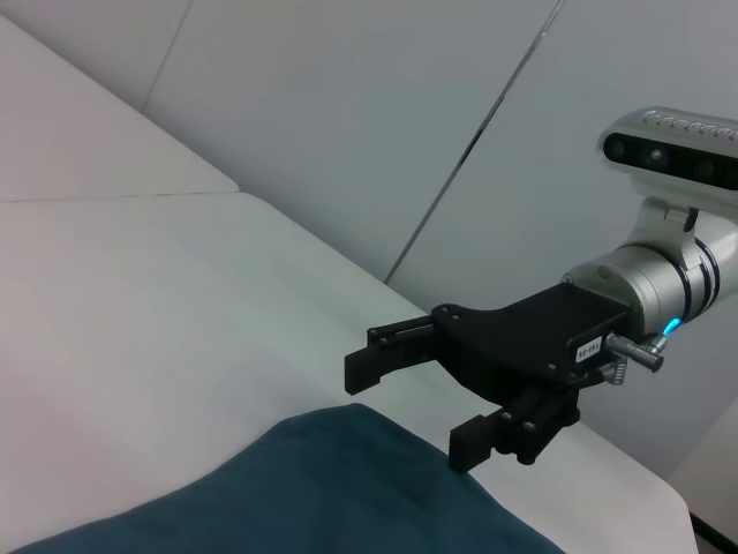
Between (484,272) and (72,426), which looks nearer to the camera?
(72,426)

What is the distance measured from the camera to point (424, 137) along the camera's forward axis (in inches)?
31.35

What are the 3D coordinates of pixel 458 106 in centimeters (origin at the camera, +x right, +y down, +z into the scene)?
(10.7, -19.3, 77.7)

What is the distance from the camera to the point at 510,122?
76.1 centimetres

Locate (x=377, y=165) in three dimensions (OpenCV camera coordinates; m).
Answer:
(0.019, -0.136, 0.822)

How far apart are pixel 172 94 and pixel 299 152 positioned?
190 millimetres

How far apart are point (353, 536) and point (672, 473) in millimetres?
532

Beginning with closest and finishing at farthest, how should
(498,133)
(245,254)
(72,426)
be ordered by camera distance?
(72,426), (245,254), (498,133)

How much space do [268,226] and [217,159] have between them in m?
0.17

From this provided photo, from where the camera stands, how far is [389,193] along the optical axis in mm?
824

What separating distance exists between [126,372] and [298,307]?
9.00 inches

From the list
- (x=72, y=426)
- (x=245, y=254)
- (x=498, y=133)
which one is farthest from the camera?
(x=498, y=133)

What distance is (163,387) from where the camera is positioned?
41.3cm

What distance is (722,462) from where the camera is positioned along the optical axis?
2526 millimetres

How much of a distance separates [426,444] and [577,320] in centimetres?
15.8

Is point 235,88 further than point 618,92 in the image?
Yes

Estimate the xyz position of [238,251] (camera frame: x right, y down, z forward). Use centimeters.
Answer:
(-11.7, -2.9, 66.5)

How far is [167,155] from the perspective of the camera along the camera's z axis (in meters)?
0.80

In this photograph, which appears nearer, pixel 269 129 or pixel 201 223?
pixel 201 223

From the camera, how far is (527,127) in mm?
755

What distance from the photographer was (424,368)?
650mm

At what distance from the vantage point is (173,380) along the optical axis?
426mm

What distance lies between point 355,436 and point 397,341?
0.11 metres
